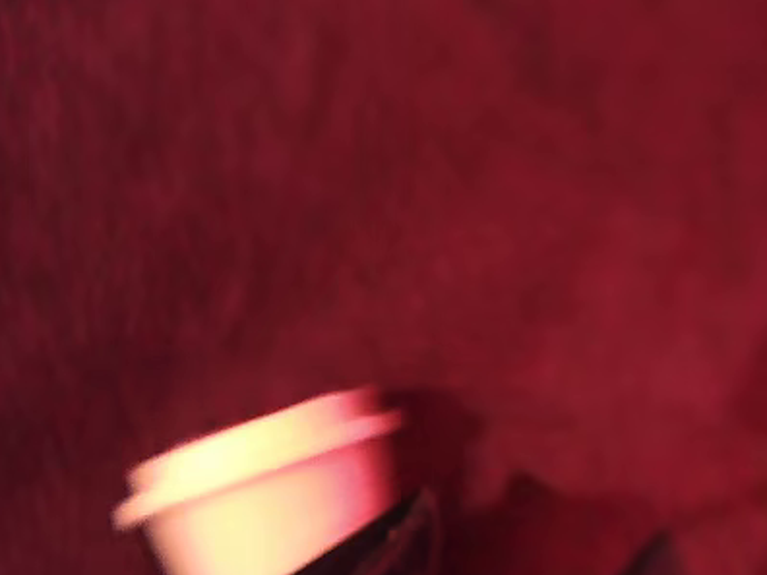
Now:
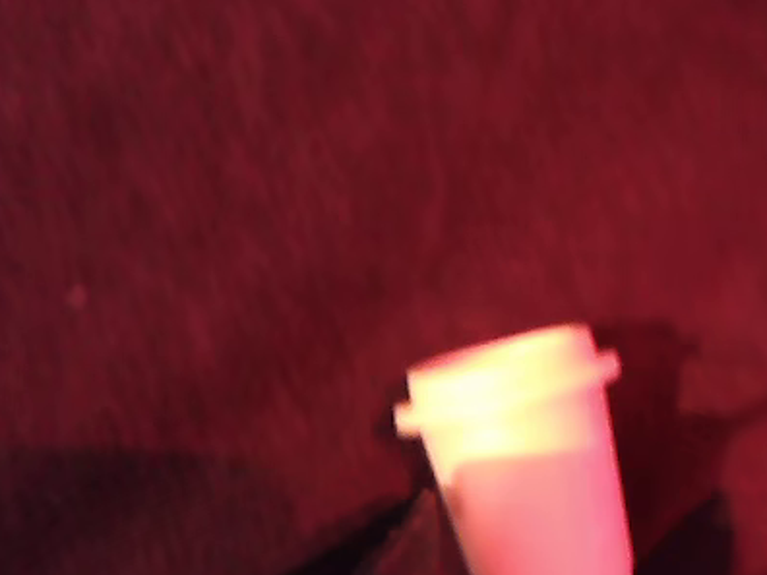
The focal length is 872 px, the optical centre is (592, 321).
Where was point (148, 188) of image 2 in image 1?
out of view
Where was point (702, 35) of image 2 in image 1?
[509, 129]
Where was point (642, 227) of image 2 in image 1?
[449, 302]
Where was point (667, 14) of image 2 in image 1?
[476, 109]
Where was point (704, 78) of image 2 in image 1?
[511, 167]
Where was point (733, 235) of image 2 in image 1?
[538, 310]
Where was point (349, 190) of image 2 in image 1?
[145, 262]
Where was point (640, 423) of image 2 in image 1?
[442, 493]
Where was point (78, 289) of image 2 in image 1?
out of view
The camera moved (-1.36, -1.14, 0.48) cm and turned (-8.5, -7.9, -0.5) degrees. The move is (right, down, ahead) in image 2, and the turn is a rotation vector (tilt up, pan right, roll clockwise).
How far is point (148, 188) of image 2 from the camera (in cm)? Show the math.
Match in image 1: out of view, so can't triangulate
Depth by eye ≈ 15.5 cm
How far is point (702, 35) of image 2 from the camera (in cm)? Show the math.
Match in image 1: (509, 129)
Lens distortion: small
Corrected for the turn = (509, 129) rotated by (8.5, 7.9, 0.5) degrees = (631, -12)
Disparity in x = 631 − 702 = -71 px
Pixels from centre = 631 − 592 = 39 px
Depth = (focal length × move right − pixels from centre × move ahead) ÷ disparity = (872 × (-1.36) − 39 × 0.48) ÷ (-71) = (-1185.92 − 18.72) ÷ (-71) = -1204.64 ÷ (-71) = 17.0 cm
